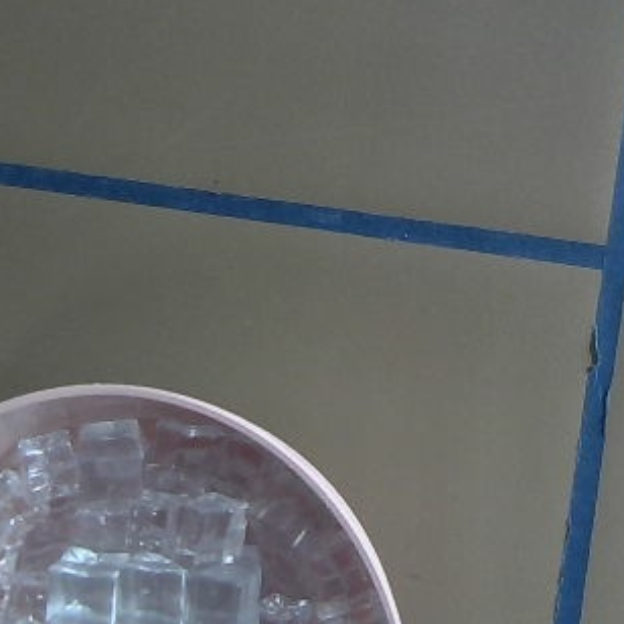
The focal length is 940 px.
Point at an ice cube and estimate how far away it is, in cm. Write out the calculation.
Pixel: (219, 590)
Edges: (188, 595), (259, 598)
Size in the image = √((259 - 188)² + (598 - 595)²) = 71 px
Real size ≈ 2.5 cm
Distance = focal length × real size / size in the image = 940 × 2.5 / 71 = 33.1 cm
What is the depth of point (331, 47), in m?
0.408
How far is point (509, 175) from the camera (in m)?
0.395
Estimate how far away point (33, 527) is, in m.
0.351
